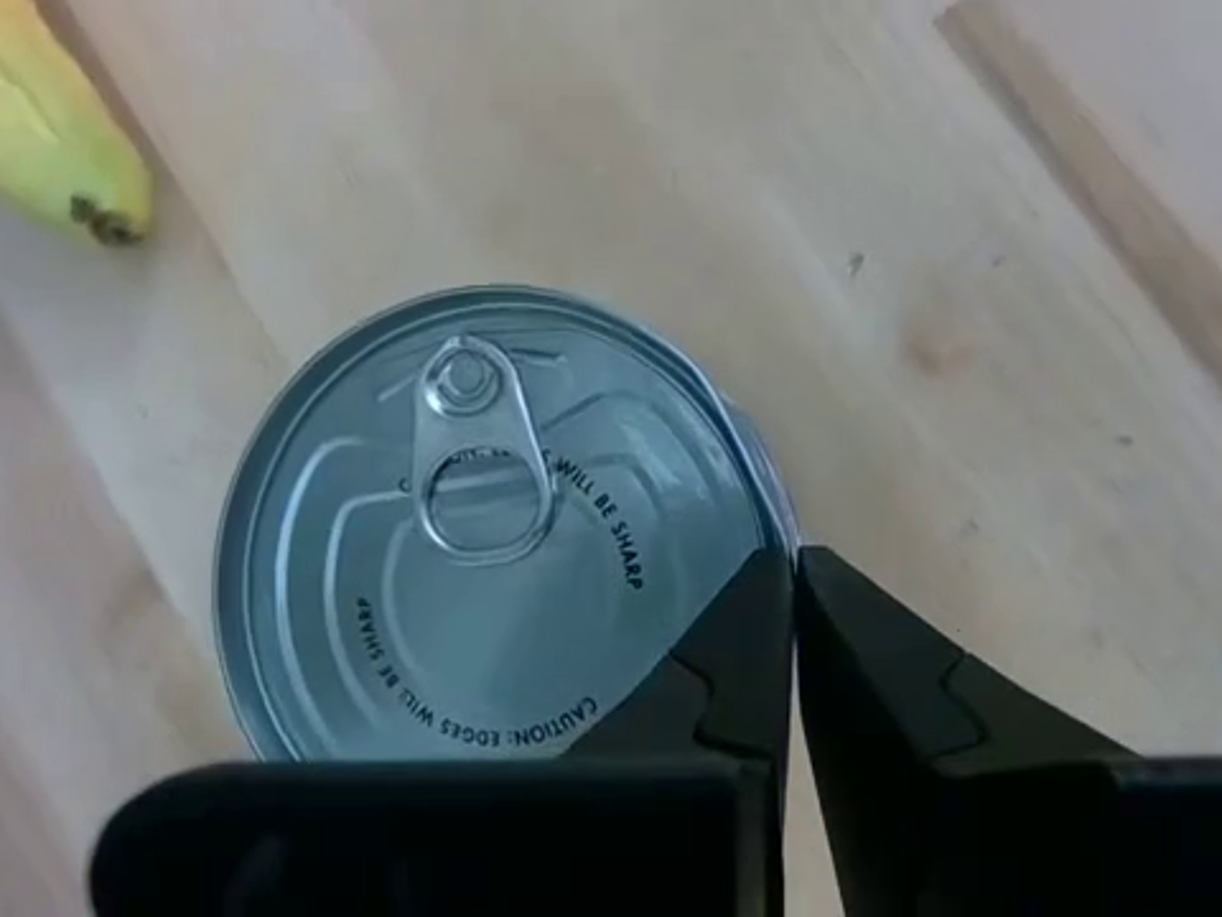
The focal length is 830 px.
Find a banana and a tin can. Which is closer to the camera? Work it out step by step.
Banana: pixel (11, 103), depth: about 14.1 cm
Tin can: pixel (505, 505), depth: about 11.6 cm
Compare the depths: 11.6 < 14.1
Closer to the camera: tin can
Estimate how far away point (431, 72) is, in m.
0.155
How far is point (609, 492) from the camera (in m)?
0.116
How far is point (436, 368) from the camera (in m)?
0.117
